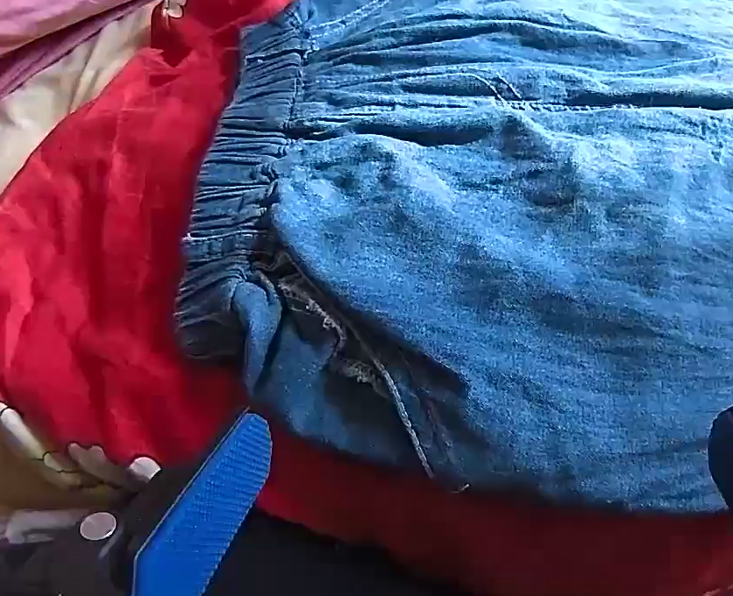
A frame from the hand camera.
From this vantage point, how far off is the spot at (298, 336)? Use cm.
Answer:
17.0
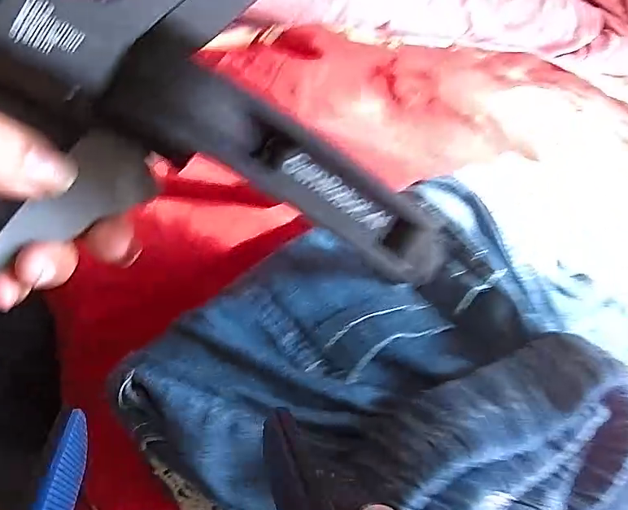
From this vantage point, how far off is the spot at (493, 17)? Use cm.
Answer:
65.0
